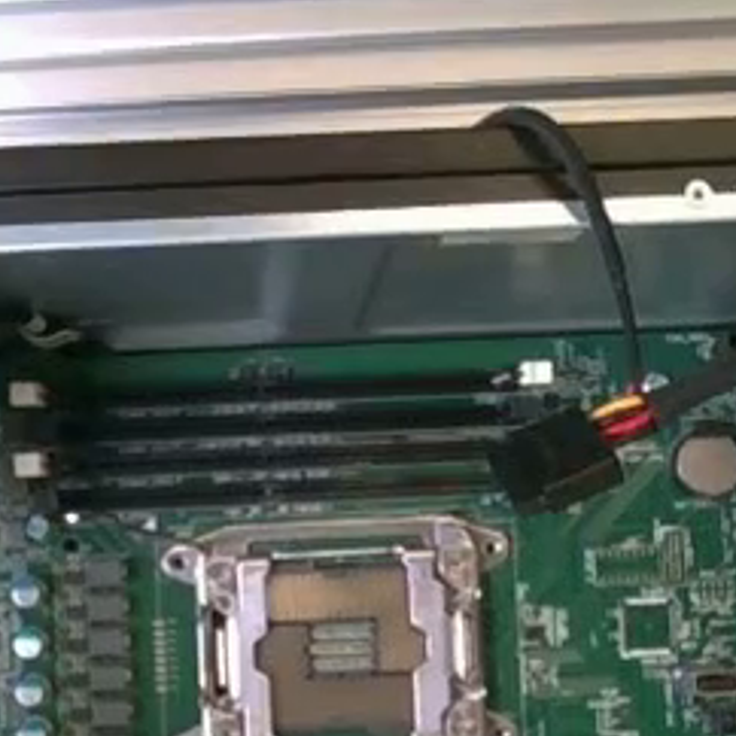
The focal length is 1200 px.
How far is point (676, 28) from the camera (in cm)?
38.0
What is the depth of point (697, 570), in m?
0.360
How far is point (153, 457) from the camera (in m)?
0.360
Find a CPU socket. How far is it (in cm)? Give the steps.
Location: (336, 621)
Edge pixels: (199, 655), (481, 645)
Size in pixels = sqrt((481 - 199)^2 + (655 - 645)^2) = 282 px
Real size ≈ 8.4 cm
Depth = focal length * real size / size in pixels = 1200 * 8.4 / 282 = 35.7 cm
